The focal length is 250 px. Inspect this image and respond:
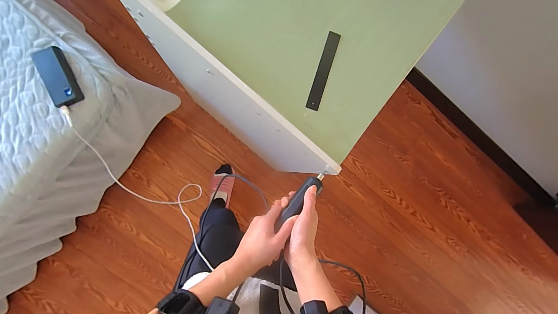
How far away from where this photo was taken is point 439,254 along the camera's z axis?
4.137ft

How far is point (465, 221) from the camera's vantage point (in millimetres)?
1280

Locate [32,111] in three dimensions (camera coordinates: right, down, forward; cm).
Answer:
(-62.5, -11.6, 64.5)

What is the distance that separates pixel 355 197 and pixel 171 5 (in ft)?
3.527

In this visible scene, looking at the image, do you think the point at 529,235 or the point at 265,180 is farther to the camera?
the point at 529,235

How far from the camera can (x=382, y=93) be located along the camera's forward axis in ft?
1.571

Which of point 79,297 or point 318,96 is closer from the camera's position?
point 318,96

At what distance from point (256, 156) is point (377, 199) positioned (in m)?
0.644

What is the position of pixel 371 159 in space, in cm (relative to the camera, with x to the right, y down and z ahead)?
(46.4, 1.3, 122.9)

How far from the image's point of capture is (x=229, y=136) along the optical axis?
1.158m

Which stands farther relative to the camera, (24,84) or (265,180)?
(265,180)

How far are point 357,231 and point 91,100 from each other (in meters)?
1.145

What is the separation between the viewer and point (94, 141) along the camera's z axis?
736mm

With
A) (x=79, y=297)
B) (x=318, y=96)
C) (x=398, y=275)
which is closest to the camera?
(x=318, y=96)

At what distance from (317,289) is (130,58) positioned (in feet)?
3.979

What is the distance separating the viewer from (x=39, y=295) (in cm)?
101.0

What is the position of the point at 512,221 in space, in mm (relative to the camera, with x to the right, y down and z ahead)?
(1267, 350, 1316)

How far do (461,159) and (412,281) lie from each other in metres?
0.709

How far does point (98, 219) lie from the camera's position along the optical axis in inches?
41.01

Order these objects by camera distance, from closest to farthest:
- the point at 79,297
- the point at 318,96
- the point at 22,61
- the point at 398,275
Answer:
the point at 318,96, the point at 22,61, the point at 79,297, the point at 398,275

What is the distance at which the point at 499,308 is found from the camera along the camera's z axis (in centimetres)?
130.6

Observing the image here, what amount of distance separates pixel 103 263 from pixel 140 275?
157 mm

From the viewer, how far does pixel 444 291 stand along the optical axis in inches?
48.48
